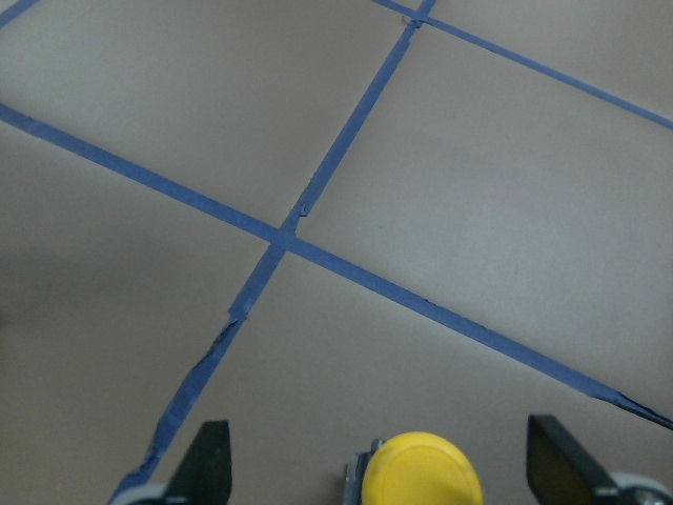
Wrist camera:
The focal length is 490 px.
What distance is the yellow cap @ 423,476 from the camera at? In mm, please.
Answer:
It's roughly 149 mm from the lens.
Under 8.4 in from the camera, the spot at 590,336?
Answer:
nope
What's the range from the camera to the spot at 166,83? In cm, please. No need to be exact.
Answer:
Around 31 cm.
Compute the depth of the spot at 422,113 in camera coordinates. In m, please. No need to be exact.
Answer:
It's 0.34 m away.
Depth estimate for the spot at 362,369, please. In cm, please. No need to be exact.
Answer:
Its depth is about 25 cm.
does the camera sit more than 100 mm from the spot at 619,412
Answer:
yep
